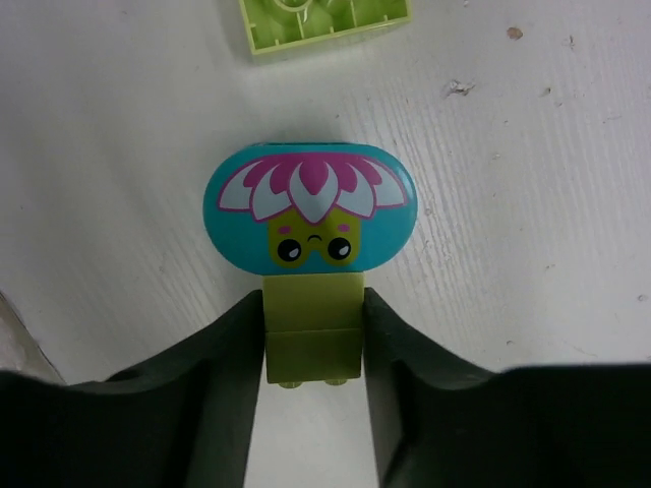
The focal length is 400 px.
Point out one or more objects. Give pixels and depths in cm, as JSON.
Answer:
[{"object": "small translucent olive-yellow plastic brick", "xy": [313, 326], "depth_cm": 12.9}]

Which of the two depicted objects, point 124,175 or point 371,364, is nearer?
point 371,364

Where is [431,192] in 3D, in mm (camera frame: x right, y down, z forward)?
(40, -21, 154)

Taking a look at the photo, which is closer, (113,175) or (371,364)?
(371,364)

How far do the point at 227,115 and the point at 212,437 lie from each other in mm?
104

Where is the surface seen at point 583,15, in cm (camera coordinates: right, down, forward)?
(9.1, -8.3, 14.2)

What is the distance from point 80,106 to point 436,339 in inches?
6.29

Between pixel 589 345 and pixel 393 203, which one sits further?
pixel 589 345

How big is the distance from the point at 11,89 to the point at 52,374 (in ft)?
0.344

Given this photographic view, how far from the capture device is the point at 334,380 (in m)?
0.137

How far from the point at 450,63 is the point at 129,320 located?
0.152m

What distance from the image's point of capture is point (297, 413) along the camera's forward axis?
17.3 cm

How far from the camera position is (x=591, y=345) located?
0.181 meters

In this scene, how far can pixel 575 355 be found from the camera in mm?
182

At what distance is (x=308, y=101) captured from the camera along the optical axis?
0.459ft

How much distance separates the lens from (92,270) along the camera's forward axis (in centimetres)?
14.7

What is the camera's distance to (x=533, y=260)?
16.6 cm

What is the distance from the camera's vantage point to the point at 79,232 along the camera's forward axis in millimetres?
143
